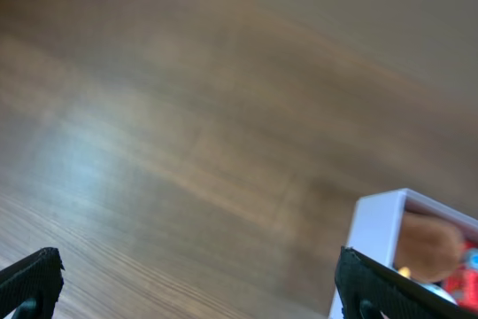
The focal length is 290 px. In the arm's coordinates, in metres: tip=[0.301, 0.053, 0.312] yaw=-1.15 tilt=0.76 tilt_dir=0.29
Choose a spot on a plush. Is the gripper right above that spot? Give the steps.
Plush: at (428, 252)
Going straight down, the gripper lands at: (170, 250)
Gap right in the picture ≈ 0.337 m
Gap up in the picture ≈ -0.001 m
Picture right, in the arm's axes = (cos(yaw), sin(yaw)) = (cos(-1.15), sin(-1.15)) = (0.408, -0.913)
Picture up, in the arm's axes = (-sin(yaw), cos(yaw)) = (0.913, 0.408)
Move = gap right × picture right + gap up × picture up = 0.337 × (0.408, -0.913) + (-0.001) × (0.913, 0.408) = (0.137, -0.308) m
New position = tip + move = (0.301, 0.053) + (0.137, -0.308) = (0.438, -0.255) m
Length of the move = √(0.137² + (-0.308)²) = 0.337 m
Lined up (within 0.02 m)? 0.337 ≥ 0.02, so no
